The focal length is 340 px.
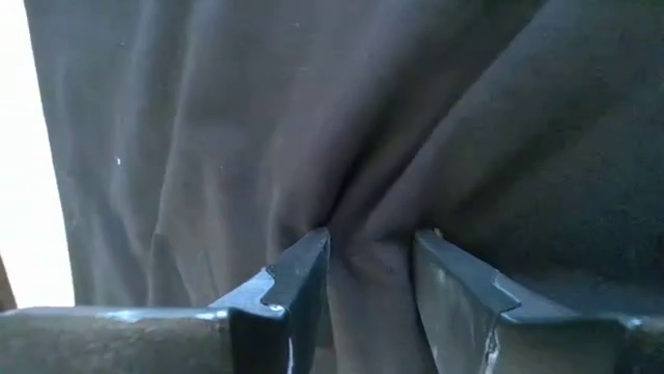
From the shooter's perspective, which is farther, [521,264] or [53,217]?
[53,217]

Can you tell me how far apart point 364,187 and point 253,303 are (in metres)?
0.057

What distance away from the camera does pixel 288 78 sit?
0.387 feet

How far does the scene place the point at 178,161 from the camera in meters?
0.144

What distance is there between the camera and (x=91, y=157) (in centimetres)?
17.7

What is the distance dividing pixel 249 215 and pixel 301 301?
0.076m

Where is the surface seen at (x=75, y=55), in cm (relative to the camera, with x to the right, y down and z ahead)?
(-12.8, -6.6, 16.4)

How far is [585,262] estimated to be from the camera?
8.7 cm

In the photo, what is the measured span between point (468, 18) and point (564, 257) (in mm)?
68

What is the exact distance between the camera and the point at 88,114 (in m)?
0.172

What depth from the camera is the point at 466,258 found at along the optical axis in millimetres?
83

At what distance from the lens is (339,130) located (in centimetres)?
10.4

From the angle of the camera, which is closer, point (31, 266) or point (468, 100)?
point (468, 100)

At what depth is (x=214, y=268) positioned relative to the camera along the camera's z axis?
15.0cm

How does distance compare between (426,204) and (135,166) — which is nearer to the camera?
(426,204)

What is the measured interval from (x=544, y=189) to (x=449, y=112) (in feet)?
0.104

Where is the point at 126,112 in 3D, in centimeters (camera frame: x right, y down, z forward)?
(-9.9, -3.7, 15.7)

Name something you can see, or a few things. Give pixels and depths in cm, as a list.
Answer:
- black cloth [365,236]: 11.1 cm
